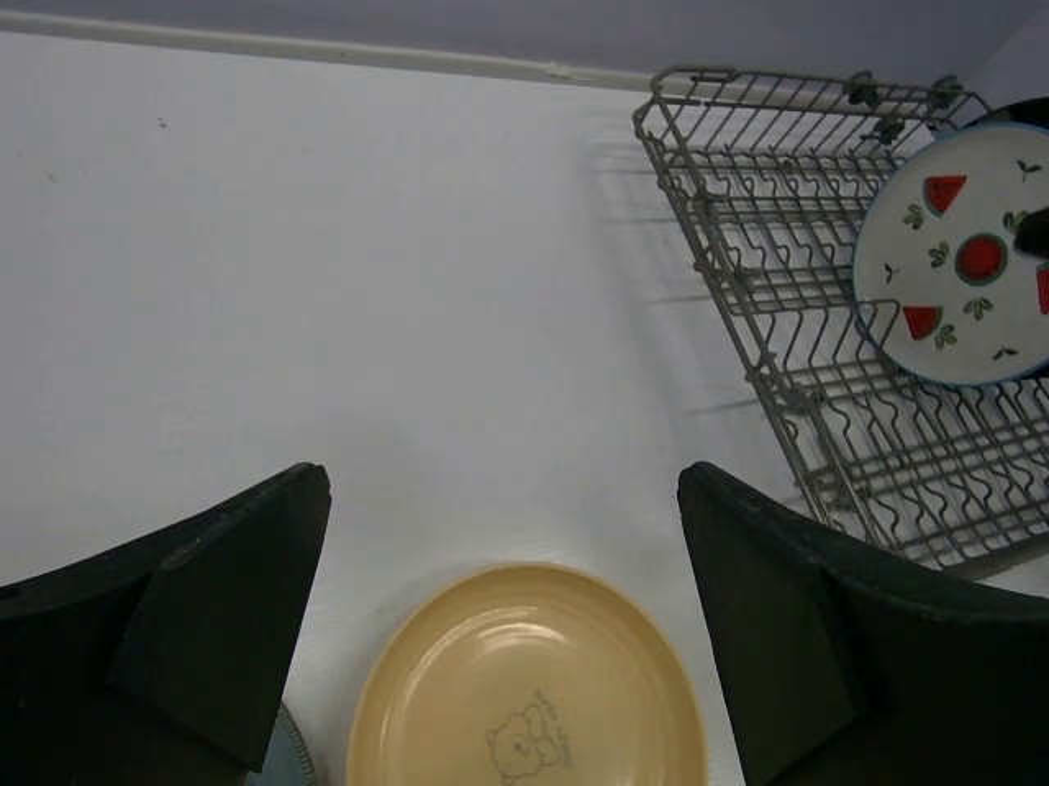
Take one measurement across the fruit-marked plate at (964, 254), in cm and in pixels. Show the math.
Physical size ≈ 20.2 cm
Edges: (950, 136), (950, 383)
Size in pixels = 383 - 136 = 247 px
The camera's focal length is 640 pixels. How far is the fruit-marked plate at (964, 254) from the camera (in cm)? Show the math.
Distance from the camera = focal length × physical size / size in pixels = 640 × 20.2 / 247 = 52.3 cm
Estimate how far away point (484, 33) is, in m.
0.602
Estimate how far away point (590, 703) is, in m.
0.374
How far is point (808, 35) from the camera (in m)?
0.694
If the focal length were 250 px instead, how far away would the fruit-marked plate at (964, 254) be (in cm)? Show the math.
Distance from the camera = focal length × physical size / size in pixels = 250 × 20.2 / 247 = 20.4 cm
